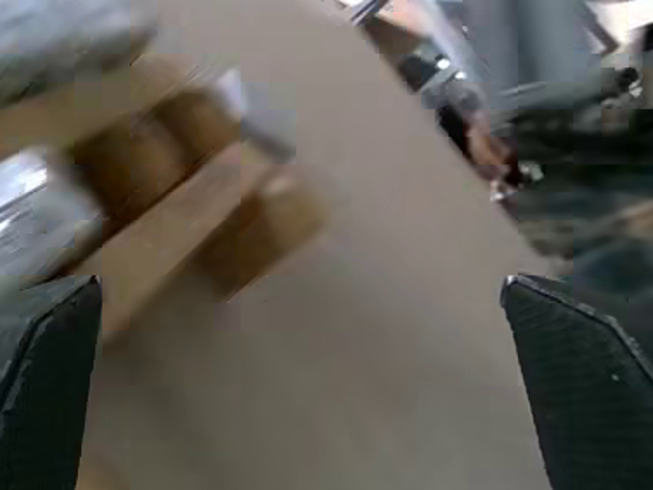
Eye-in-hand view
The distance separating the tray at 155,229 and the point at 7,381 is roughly 13 cm.
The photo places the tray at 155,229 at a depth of 20 cm.
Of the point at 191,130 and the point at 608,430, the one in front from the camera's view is the point at 608,430.
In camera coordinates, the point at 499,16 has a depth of 16 cm.
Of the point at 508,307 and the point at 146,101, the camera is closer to the point at 508,307.
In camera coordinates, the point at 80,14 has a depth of 22 cm.
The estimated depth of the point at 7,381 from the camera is 7 cm.
